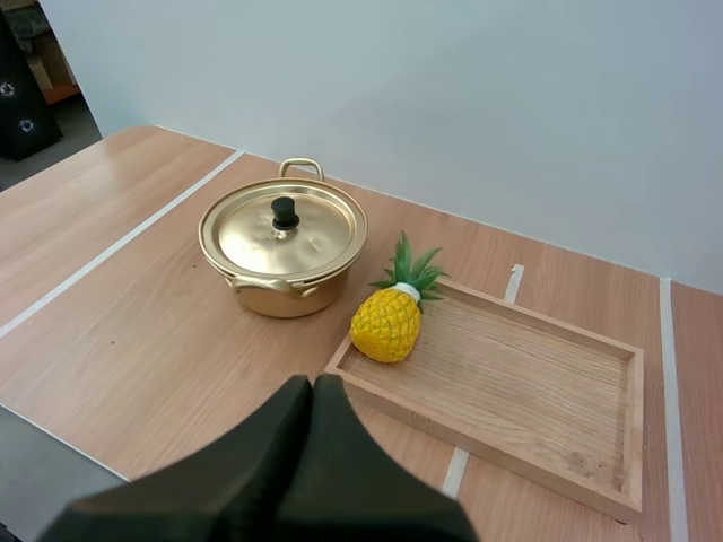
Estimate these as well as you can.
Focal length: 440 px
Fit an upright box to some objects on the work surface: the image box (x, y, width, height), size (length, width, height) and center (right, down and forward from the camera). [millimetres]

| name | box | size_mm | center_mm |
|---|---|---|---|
| gold pot | [199, 158, 168, 159] | [164, 162, 100] | [-79, -28, 463] |

